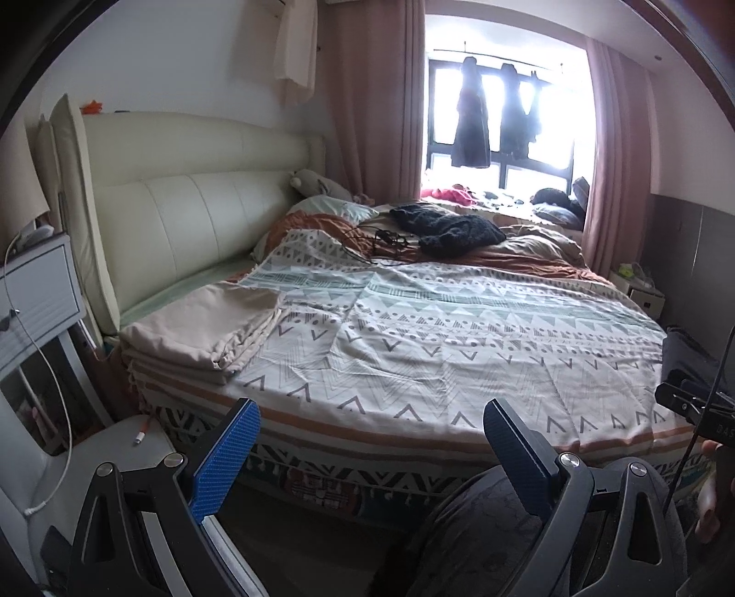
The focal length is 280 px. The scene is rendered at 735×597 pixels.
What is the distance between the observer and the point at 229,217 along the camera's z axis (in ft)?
3.208

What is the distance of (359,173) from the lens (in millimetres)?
1759

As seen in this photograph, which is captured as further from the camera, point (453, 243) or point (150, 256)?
point (453, 243)

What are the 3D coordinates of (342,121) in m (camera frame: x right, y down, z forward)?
(-0.182, -1.376, 1.598)

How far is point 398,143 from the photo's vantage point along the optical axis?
5.248 feet

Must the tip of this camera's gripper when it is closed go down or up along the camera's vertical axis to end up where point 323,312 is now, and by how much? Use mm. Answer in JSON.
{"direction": "up", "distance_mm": 52}

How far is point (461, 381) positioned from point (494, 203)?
6.758ft

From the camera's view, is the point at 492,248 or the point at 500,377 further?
the point at 492,248

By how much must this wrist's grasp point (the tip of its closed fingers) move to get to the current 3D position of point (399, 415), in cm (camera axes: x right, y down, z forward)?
(4.4, 10.2, 25.4)

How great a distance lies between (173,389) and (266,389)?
19.6cm

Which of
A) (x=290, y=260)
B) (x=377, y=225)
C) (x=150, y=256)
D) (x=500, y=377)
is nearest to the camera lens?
(x=500, y=377)

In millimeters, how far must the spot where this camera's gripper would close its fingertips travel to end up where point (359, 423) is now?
268

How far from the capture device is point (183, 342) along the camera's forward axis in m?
0.452

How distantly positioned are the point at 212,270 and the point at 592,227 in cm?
223.8

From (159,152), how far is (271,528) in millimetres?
1126

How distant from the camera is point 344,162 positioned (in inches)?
69.13

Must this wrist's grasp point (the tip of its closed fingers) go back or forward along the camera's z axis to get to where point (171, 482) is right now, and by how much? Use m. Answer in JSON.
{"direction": "back", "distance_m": 0.076}

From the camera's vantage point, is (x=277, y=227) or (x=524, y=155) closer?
(x=277, y=227)

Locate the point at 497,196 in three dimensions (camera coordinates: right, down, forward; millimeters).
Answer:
(1104, -1059, 2079)

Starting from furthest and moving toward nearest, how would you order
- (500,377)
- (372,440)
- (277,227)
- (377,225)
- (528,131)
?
(528,131) → (377,225) → (277,227) → (500,377) → (372,440)

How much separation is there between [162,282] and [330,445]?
0.747 m

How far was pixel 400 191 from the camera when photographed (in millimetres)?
1762

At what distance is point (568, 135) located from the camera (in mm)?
1850

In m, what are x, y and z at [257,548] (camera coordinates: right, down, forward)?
(-0.232, 0.480, 0.411)

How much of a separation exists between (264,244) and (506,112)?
7.091ft

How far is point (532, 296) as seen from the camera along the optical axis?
0.878 m

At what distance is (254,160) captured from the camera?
1.130m
